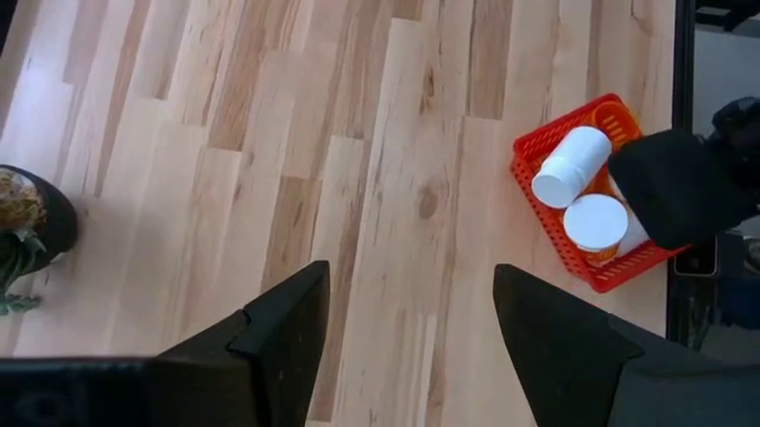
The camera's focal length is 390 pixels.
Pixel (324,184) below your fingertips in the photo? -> no
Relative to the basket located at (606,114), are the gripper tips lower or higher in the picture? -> lower
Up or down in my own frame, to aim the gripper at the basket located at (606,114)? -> up
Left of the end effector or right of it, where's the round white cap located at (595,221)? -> right
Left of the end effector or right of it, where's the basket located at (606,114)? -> right
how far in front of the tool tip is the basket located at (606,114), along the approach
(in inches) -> roughly 10.4 in
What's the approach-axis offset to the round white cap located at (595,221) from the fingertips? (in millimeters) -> roughly 185 mm
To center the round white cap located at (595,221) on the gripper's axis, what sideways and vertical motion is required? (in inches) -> 6.2 in right, 2.0 in down
